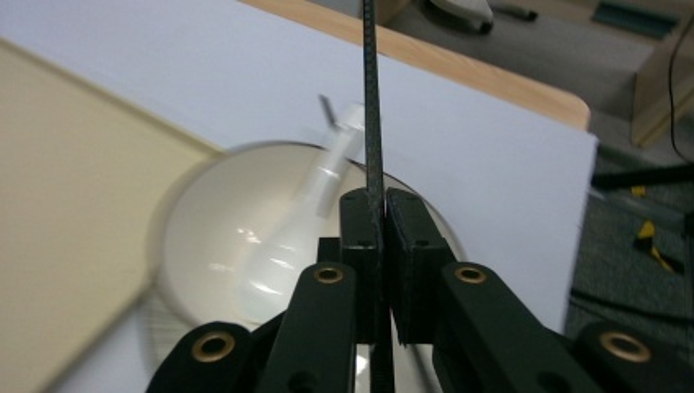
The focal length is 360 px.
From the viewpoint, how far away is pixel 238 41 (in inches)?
15.49

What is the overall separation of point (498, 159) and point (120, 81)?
1.173ft

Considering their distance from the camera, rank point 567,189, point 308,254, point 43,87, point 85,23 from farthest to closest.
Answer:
point 85,23
point 43,87
point 567,189
point 308,254

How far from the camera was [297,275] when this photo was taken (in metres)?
0.191

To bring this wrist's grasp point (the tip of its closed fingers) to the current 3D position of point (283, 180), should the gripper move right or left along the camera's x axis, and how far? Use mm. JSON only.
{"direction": "left", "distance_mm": 45}

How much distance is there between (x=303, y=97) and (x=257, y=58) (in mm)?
83

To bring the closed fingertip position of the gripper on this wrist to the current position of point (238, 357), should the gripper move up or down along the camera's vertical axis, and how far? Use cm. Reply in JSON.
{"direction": "down", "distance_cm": 1.8}

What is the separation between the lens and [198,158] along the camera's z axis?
280mm

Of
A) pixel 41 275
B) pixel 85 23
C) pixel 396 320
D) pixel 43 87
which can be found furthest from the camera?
pixel 85 23

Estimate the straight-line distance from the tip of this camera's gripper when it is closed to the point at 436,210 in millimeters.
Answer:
162

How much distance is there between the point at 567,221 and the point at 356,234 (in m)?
0.253

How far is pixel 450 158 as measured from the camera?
0.303 meters

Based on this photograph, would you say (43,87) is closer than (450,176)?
No

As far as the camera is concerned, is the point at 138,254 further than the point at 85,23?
No

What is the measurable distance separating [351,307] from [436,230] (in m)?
0.031

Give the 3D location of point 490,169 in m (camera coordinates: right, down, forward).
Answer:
(0.121, -0.022, 0.298)

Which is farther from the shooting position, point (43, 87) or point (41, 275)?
point (43, 87)

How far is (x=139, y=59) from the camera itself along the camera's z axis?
1.186ft

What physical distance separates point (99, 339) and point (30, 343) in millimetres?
33

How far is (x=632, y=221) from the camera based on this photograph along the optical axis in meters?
1.077

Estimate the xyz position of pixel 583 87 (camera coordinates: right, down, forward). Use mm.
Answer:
(987, -452, 1470)

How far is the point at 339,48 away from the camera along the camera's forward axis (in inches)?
15.61

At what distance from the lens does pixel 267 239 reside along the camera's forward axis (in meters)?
0.199

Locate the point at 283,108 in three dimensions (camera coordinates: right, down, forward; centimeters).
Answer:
(-5.7, -8.0, 32.8)

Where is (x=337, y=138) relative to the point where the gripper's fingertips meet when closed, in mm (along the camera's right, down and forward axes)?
(-13, -38, 82)

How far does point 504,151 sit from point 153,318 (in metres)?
0.295

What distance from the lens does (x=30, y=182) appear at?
0.841ft
